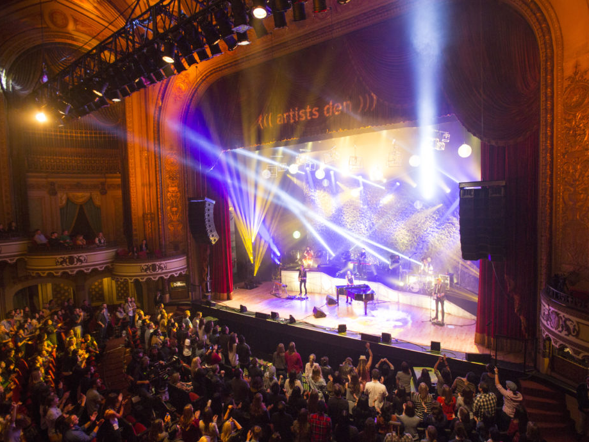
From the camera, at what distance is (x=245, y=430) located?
18.0 feet

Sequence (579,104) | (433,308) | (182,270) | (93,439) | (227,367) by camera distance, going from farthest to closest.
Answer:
(182,270) > (433,308) > (227,367) > (579,104) > (93,439)

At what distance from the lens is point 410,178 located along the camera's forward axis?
1340cm

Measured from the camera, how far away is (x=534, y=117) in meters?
6.58

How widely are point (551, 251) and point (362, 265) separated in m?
8.23

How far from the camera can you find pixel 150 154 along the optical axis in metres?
12.4

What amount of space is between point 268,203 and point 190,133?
4.67m

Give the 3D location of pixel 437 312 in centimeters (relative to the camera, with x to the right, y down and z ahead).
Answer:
(366, 234, 921)

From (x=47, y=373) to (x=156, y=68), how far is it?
606cm

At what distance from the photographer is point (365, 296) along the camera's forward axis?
10.2 meters

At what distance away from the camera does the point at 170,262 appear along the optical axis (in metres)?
11.9

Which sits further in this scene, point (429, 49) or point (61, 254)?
point (61, 254)

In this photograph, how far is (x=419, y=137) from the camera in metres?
12.1

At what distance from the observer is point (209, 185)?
41.6ft

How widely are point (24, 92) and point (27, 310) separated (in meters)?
7.14

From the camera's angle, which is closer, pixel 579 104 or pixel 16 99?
pixel 579 104

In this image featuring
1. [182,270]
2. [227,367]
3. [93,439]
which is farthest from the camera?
[182,270]

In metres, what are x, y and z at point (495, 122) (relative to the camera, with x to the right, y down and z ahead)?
(3.89, -1.91, 6.96)

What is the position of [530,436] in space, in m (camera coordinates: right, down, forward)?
(2.74, 2.49, 4.15)

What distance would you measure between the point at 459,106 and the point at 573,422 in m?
5.92

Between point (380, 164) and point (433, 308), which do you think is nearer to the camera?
point (433, 308)

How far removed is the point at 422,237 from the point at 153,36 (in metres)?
10.6

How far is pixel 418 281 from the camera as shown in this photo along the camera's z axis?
38.9 feet
